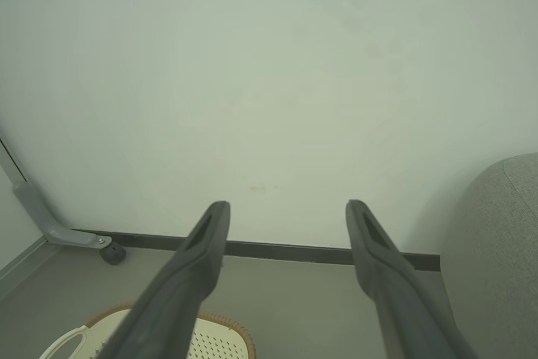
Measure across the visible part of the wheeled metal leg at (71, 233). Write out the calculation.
Real size ~ 29.2 cm
Endpoints: (17, 197), (116, 264)
Size in pixels = sqrt((116 - 17)**2 + (264 - 197)**2) = 120 px
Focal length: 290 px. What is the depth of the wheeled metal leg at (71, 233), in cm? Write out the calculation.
Depth = focal length * real size / size in pixels = 290 * 29.2 / 120 = 70.6 cm
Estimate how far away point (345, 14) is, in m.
0.405
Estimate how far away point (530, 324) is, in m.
0.262
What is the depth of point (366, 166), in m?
0.535
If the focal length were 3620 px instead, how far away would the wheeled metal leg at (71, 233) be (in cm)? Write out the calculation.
Depth = focal length * real size / size in pixels = 3620 * 29.2 / 120 = 880.9 cm
